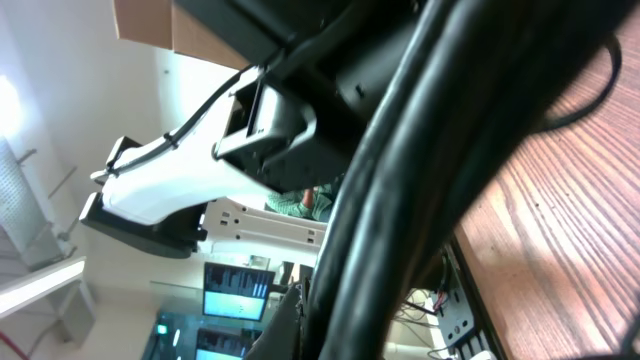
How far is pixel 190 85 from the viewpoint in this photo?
242.3 centimetres

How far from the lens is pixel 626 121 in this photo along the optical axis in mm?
281

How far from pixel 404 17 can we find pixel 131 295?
4.56m

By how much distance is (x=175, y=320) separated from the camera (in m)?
3.89

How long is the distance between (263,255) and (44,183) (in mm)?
3172

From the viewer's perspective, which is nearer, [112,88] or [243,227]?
[243,227]

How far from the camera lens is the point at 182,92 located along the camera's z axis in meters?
2.45

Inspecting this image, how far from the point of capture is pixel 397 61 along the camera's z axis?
0.12 meters

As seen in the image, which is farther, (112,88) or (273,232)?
(112,88)

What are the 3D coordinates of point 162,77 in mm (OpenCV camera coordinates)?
(-1133, -748, 2368)

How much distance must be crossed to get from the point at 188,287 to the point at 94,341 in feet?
3.52

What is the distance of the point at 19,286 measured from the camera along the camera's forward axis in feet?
8.40

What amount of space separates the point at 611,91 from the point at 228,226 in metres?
0.41

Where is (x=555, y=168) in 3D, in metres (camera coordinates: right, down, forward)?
(0.254, -0.011, 0.342)

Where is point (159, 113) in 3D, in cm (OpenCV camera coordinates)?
(-124.5, -52.1, 255.6)

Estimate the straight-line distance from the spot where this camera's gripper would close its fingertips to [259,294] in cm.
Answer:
175.2

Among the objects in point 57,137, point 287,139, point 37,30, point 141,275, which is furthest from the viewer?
point 141,275

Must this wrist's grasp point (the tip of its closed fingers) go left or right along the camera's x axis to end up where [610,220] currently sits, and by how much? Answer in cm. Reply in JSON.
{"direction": "right", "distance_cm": 25.6}

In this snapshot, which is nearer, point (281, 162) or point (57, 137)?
point (281, 162)

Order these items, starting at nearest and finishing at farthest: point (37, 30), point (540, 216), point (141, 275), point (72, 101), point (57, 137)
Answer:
point (540, 216) < point (37, 30) < point (72, 101) < point (57, 137) < point (141, 275)

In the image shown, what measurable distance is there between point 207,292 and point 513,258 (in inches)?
63.73

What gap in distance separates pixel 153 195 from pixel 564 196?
0.39 meters

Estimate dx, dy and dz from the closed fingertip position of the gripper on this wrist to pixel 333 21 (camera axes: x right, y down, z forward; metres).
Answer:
(0.006, -0.091, 0.020)

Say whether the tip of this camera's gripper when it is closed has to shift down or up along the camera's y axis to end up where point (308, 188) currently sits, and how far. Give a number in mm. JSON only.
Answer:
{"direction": "up", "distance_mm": 30}

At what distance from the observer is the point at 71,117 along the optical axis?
251.9cm

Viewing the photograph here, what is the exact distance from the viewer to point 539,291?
1.088 feet

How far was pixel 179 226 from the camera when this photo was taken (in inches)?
13.61
